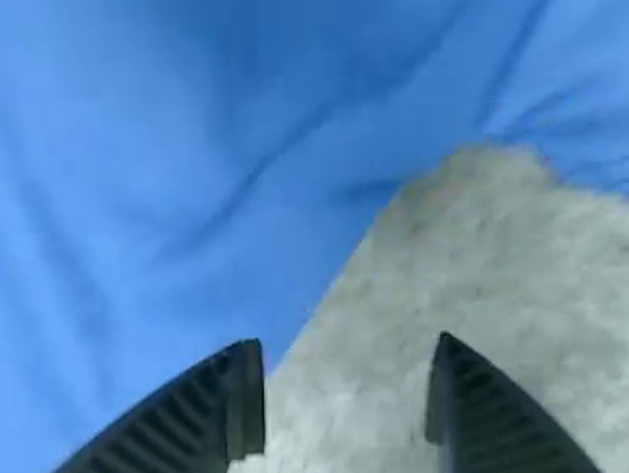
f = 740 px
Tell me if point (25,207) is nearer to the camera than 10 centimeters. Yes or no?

No.

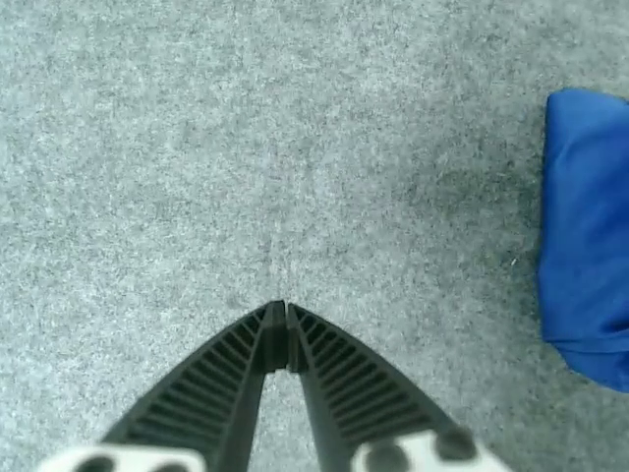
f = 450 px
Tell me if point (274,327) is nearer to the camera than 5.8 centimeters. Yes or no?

No.

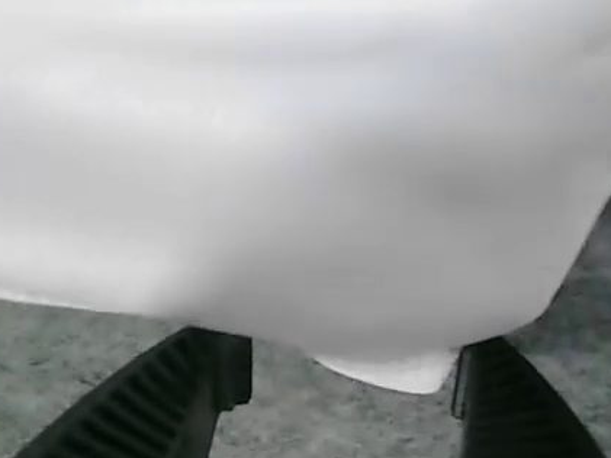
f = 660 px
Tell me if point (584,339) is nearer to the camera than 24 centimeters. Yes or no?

Yes.

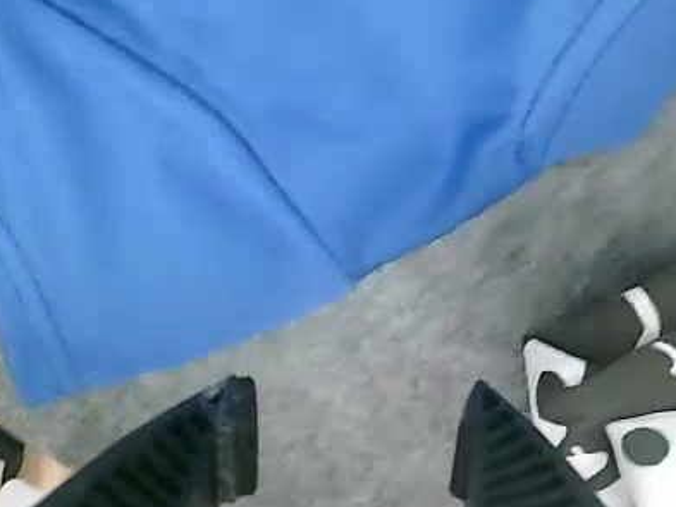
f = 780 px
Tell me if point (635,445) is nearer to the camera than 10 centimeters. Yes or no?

No.

